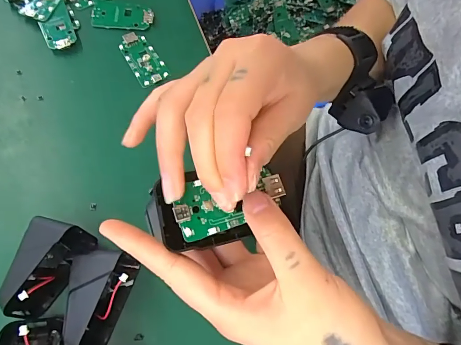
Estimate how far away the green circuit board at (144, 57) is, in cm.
35.5
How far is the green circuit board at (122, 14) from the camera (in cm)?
37.2
